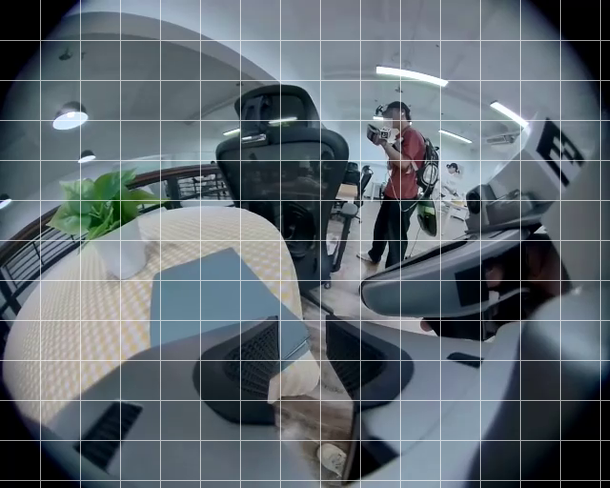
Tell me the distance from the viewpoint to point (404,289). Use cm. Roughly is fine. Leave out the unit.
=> 7
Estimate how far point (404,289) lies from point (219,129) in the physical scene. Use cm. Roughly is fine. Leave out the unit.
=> 613
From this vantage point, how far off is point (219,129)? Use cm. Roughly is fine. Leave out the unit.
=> 370
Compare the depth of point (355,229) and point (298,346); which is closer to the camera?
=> point (298,346)
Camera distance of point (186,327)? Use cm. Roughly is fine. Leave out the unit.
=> 11
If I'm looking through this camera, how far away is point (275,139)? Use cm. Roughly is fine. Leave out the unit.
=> 35
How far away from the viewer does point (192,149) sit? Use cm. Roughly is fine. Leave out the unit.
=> 353
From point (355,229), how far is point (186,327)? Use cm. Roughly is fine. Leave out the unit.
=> 261
